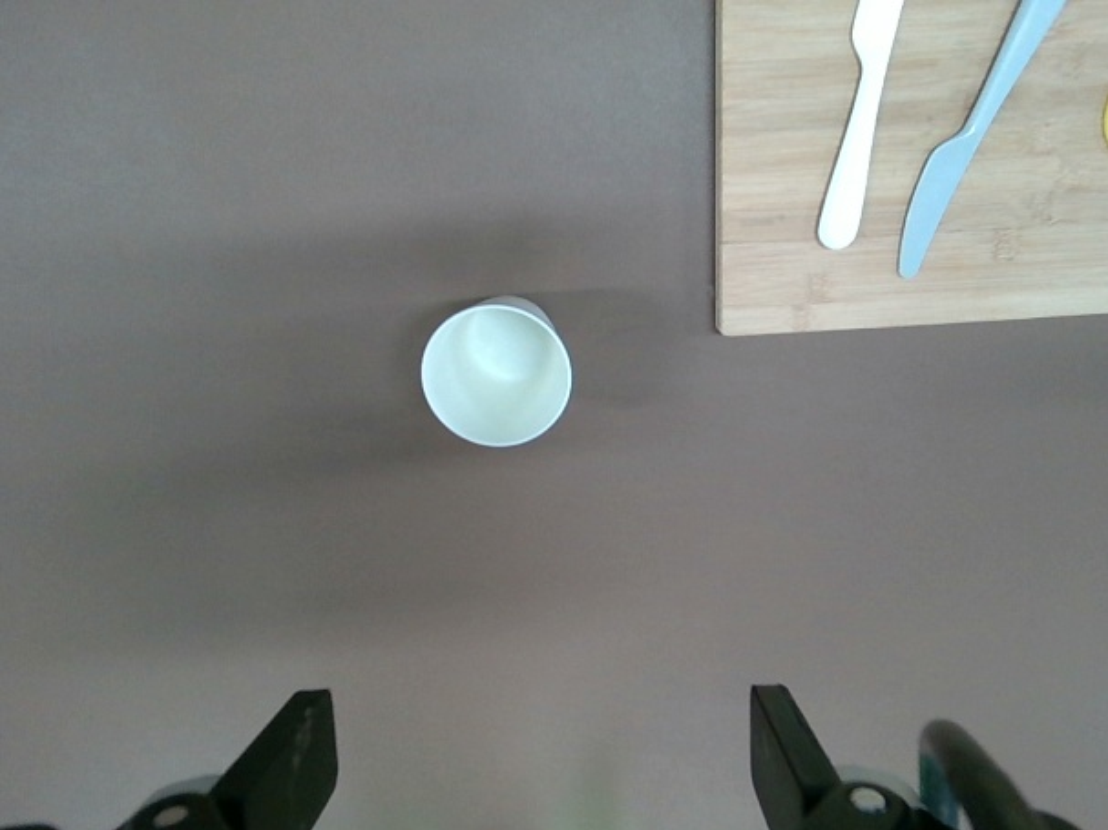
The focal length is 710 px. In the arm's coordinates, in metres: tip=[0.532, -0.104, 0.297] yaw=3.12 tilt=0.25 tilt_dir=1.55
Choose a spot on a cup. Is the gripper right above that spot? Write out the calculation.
Cup: pixel (497, 365)
Spot straight below the gripper: (562, 400)
Gap right in the image ~ -0.042 m
Gap up in the image ~ 0.002 m
Image right, in the arm's axes = (cos(yaw), sin(yaw)) = (cos(3.12), sin(3.12)) = (-1.000, 0.022)
Image up, in the arm's axes = (-sin(yaw), cos(yaw)) = (-0.022, -1.000)
Move = gap right * image right + gap up * image up = -0.042 * (-1.000, 0.022) + 0.002 * (-0.022, -1.000) = (0.042, -0.003) m
Goal = tip + move = (0.532, -0.104) + (0.042, -0.003) = (0.574, -0.107) m
Length of the move = sqrt(0.042**2 + (-0.003)**2) = 0.042 m
Lined up (within 0.02 m)? 0.042 >= 0.02, so no
